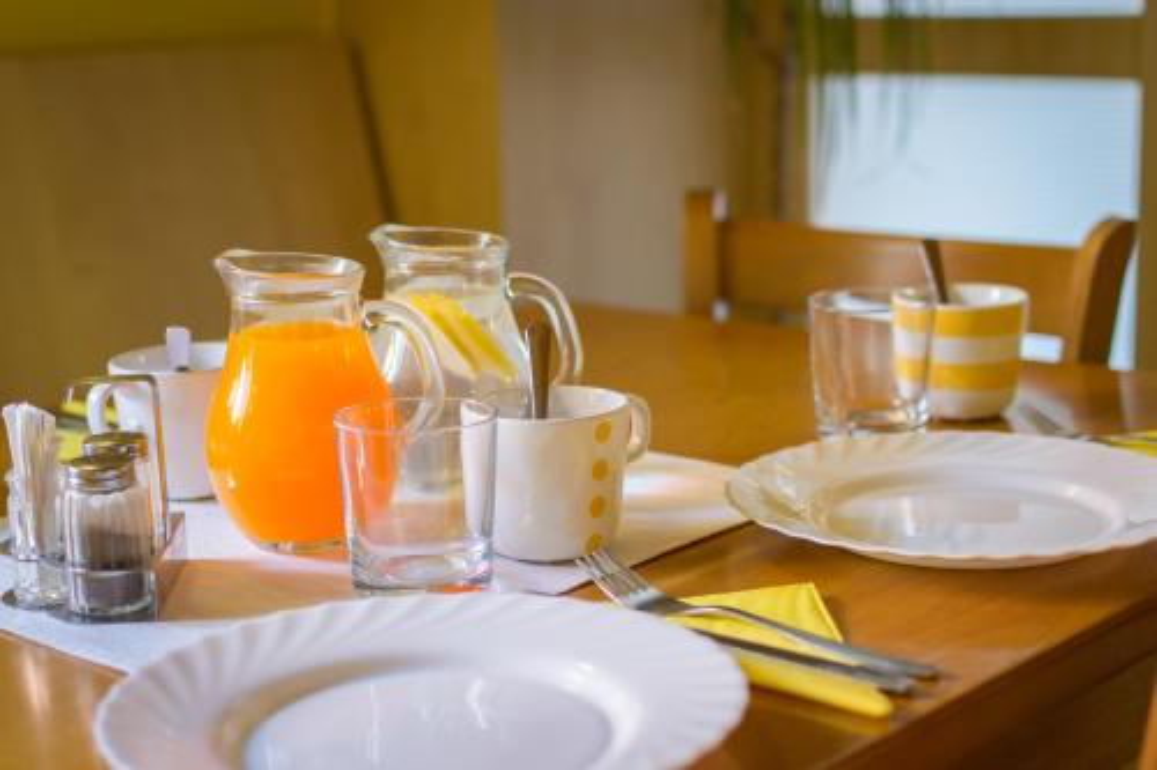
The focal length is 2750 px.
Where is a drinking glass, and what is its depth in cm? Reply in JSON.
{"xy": [417, 493], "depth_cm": 125.3}
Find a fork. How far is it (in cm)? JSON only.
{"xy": [662, 602], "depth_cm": 122.9}
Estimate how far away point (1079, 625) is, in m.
1.210
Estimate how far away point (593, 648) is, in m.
1.153
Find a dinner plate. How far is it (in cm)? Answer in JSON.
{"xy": [429, 692], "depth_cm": 114.0}
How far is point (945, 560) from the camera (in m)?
1.270
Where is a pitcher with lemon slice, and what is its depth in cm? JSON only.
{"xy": [470, 306], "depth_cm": 140.6}
